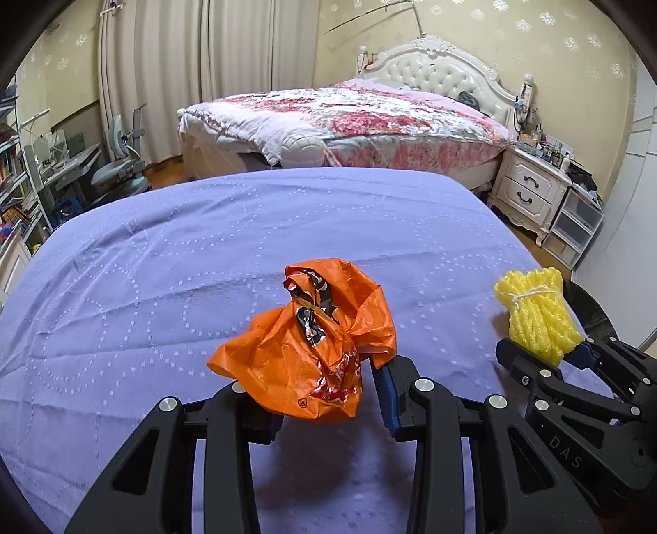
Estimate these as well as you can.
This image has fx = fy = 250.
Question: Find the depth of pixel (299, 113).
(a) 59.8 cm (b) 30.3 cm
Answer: a

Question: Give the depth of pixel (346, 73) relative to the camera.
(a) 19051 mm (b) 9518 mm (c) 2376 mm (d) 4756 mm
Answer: c

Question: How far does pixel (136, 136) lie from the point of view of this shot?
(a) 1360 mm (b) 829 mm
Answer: a

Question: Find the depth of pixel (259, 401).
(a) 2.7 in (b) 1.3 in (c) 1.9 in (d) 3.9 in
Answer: a

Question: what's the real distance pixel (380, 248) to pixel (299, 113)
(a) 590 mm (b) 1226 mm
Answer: a

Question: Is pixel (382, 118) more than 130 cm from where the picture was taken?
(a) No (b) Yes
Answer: a

